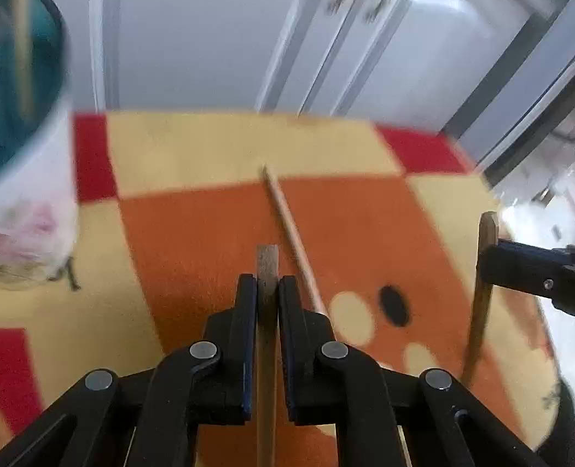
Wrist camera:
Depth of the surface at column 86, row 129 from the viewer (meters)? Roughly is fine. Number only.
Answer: 0.23
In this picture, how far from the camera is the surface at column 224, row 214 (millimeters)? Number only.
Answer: 239
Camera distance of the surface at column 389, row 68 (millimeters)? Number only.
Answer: 579
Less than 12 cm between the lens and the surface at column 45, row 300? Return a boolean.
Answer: false
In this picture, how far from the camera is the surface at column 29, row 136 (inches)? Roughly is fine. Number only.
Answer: 4
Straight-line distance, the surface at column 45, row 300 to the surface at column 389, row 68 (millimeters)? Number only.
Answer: 652
